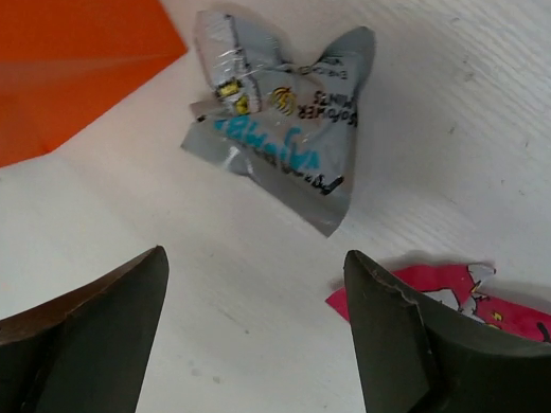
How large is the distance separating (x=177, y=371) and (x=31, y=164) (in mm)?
161

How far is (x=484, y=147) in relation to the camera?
17.7cm

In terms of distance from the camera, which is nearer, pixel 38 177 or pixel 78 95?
pixel 78 95

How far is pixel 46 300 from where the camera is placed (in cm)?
28.9

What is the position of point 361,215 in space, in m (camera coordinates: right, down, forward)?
(0.042, 0.004, 0.203)

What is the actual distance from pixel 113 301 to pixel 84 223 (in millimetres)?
175

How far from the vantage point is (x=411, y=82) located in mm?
176

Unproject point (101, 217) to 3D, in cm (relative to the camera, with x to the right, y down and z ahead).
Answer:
(-10.5, 0.7, 24.9)

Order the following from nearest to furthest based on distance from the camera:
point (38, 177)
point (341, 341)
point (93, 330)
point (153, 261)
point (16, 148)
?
point (93, 330), point (153, 261), point (16, 148), point (341, 341), point (38, 177)

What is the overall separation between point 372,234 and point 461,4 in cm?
10.5

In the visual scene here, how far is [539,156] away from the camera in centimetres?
17.2

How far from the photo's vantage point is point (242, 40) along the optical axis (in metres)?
0.18

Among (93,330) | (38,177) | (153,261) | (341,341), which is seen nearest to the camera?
(93,330)

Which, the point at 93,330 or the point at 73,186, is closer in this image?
the point at 93,330

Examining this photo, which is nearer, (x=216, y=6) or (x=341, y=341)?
(x=216, y=6)

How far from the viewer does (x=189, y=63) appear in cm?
20.1

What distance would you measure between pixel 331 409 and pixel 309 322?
63 mm

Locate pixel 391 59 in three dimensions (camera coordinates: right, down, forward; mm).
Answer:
(49, -62, 175)

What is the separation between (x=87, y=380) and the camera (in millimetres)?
86

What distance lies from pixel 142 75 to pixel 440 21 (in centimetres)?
13.3

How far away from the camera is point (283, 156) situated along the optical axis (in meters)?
0.18

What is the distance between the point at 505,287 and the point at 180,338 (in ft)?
0.62

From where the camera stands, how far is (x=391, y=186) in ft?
0.64
